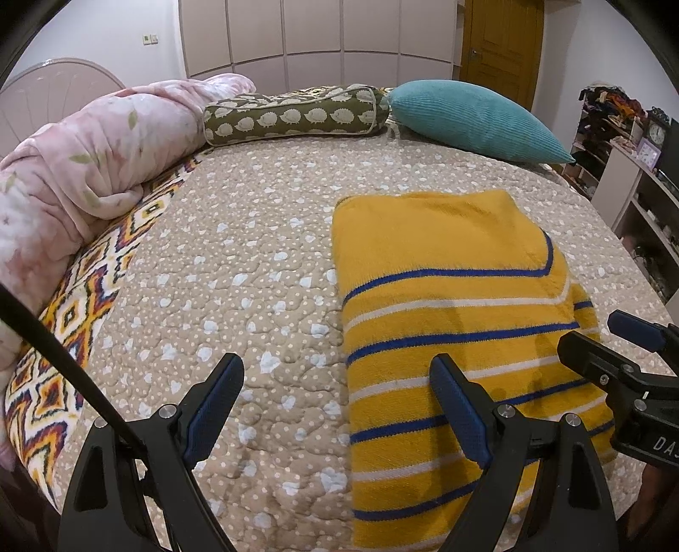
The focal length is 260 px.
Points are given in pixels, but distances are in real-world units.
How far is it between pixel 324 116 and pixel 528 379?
0.52 meters

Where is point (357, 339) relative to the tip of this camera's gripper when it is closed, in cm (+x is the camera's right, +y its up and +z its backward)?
(1.1, 0.5, -1.0)

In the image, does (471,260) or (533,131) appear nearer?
(471,260)

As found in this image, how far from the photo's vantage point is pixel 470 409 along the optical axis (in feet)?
0.24

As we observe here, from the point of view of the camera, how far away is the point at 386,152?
0.43m

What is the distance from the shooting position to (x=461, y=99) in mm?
378

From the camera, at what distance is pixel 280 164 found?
0.41 meters

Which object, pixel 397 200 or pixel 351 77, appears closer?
pixel 397 200

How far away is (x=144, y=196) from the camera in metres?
0.41

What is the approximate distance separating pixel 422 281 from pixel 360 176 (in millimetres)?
281

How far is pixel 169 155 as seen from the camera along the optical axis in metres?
0.43

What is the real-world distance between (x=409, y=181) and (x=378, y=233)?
226mm

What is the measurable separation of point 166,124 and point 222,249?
382 mm

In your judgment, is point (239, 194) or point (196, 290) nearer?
point (196, 290)

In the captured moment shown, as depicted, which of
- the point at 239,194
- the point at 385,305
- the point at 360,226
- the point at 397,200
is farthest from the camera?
the point at 239,194

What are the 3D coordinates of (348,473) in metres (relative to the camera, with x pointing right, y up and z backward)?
(0.007, -0.119, -0.134)

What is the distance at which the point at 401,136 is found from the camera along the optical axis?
49.8cm

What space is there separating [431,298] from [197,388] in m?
0.13

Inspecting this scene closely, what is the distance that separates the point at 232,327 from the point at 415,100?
1.549 feet

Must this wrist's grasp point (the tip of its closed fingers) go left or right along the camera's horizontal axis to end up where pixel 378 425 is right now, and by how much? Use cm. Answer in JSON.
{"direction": "right", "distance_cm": 1.9}

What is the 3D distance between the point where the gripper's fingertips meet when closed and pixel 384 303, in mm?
39

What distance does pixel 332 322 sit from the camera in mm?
209

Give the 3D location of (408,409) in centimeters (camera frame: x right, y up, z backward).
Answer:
(3.3, -5.8, -11.0)

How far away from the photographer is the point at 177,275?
0.808ft

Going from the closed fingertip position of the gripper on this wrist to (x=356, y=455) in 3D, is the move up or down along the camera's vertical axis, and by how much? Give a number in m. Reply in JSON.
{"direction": "down", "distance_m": 0.049}

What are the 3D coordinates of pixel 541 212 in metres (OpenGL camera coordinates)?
(0.336, 0.120, -0.321)

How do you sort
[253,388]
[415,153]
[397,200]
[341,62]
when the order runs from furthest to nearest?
[341,62]
[415,153]
[397,200]
[253,388]
